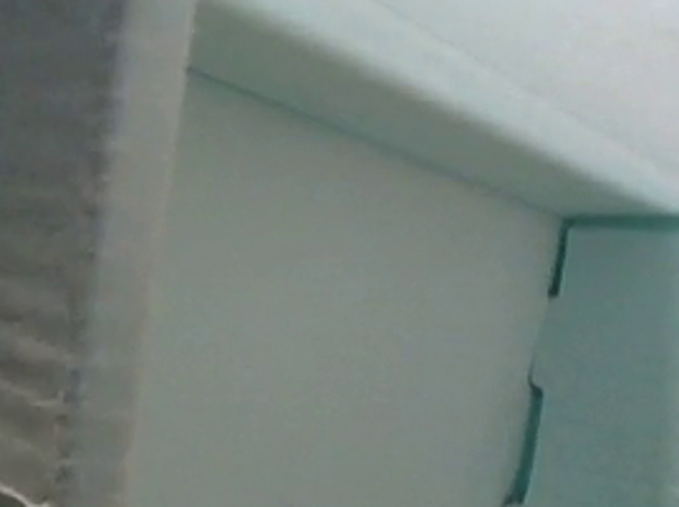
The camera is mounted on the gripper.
What distance is the point at [334, 240] from the camera at? Report lengths in centimeters. Tell me briefly.
The depth of the point at [334, 240] is 15.8 cm.
What's the z-distance of the paper box at pixel [342, 450] from the camera? Report lengths in centimeters. Tell me briefly.
In camera coordinates, the paper box at pixel [342, 450] has a depth of 16.5 cm.
Range to the point at [554, 488]? Report lengths in centimeters. Tell me briefly.
The distance between the lens and the point at [554, 488] is 20.4 cm.
